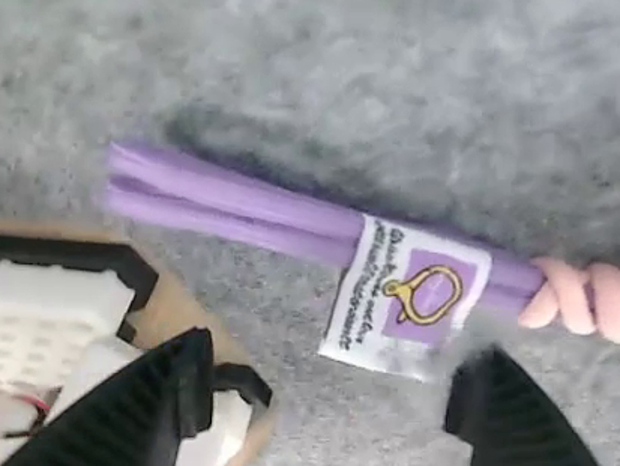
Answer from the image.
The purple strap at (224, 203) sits 0.139 meters from the camera.
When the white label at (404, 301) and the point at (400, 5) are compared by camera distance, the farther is the white label at (404, 301).
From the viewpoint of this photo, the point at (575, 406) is 0.171 meters away.
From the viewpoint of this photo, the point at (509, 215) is 0.140 meters away.
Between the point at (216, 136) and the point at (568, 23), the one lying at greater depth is the point at (216, 136).
